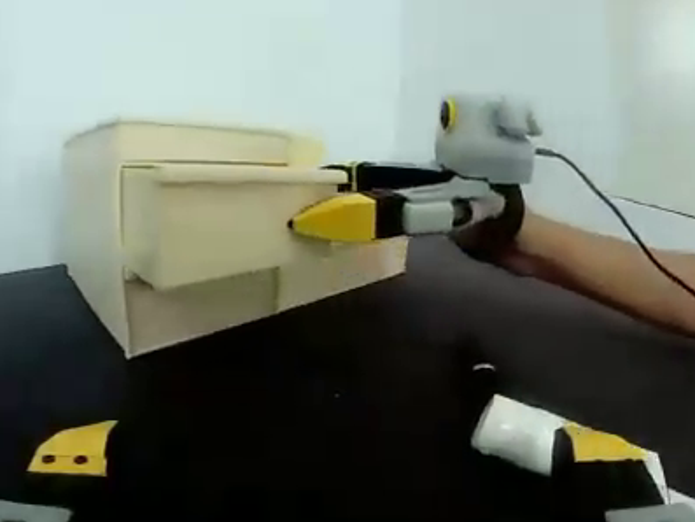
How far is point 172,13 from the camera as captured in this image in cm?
38.9

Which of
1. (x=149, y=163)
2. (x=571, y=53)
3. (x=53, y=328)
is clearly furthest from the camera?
(x=571, y=53)

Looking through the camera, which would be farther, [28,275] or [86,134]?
[28,275]

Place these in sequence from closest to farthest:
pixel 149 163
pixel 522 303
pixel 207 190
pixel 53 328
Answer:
pixel 207 190
pixel 149 163
pixel 53 328
pixel 522 303

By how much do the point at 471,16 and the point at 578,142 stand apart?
38.2cm

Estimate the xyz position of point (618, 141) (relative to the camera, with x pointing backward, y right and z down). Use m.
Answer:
(-0.579, 0.559, -0.247)

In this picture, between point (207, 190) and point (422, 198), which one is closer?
point (207, 190)

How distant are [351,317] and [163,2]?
48.3 cm

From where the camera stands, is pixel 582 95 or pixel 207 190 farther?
pixel 582 95

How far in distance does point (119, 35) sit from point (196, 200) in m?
0.388

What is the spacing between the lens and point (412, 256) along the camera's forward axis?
573 millimetres

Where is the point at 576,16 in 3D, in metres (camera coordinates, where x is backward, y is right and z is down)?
(-0.561, 0.509, -0.535)

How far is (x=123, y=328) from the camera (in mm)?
199

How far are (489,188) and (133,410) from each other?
26.2 cm

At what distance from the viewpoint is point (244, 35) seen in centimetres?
49.3

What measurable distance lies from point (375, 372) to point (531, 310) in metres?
0.226

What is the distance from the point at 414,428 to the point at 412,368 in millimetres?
64

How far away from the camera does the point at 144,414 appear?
0.153 metres

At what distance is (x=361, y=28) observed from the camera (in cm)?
68.8

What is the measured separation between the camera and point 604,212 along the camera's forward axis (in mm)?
627

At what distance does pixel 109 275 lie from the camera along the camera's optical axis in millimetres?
203

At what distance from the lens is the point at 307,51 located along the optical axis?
0.601 meters

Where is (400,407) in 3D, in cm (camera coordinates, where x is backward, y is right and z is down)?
(-18.8, 2.9, 7.9)
